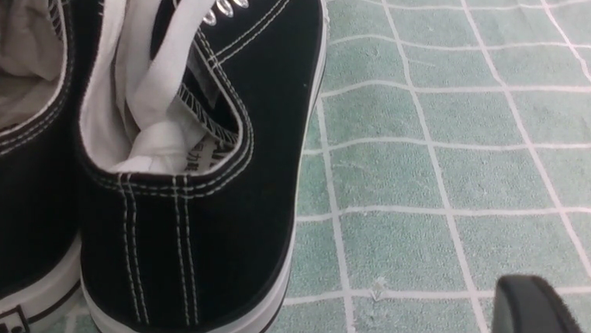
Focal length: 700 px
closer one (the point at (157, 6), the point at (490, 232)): point at (157, 6)
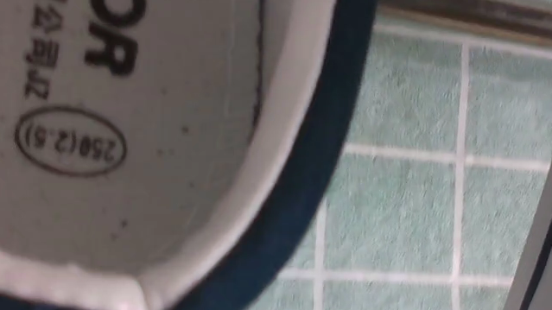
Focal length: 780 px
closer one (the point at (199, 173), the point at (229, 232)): point at (229, 232)
